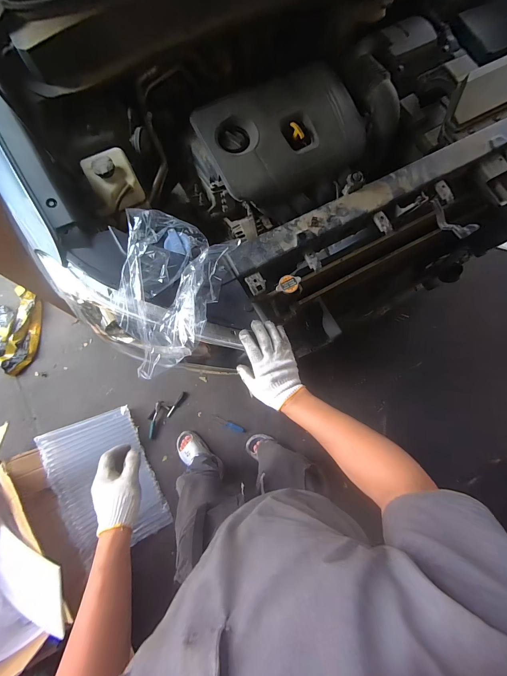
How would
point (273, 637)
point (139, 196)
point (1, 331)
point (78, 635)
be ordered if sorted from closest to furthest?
point (273, 637), point (78, 635), point (139, 196), point (1, 331)

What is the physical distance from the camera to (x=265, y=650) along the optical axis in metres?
0.212

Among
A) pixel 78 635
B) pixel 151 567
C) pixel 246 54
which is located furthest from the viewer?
pixel 151 567

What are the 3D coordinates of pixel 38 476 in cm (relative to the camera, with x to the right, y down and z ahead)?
(-93.5, 59.7, 124.0)

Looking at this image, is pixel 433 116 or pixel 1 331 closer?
pixel 433 116

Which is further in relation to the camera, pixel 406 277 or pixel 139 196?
pixel 406 277

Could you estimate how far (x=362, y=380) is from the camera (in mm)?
1636

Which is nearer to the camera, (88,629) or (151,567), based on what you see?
(88,629)

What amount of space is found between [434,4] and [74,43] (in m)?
1.092

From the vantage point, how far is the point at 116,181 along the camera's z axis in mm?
697

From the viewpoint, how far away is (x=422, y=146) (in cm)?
89.4

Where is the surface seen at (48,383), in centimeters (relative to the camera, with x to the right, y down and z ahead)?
(-113.9, 24.9, 156.4)

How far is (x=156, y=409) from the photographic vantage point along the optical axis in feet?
4.932

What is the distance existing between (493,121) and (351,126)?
383 millimetres

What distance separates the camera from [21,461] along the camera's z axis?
3.947 ft

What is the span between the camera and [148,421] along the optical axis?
1.493 m

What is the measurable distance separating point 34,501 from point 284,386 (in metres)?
1.328

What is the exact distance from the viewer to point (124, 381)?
153.3cm

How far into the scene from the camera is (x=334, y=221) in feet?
2.168

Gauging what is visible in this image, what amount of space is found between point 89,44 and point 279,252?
683 millimetres

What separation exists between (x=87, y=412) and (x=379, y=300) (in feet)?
5.397

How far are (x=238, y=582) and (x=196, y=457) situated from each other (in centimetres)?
112.0

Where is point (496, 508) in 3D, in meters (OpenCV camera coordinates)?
(1.340, 0.934, 1.580)
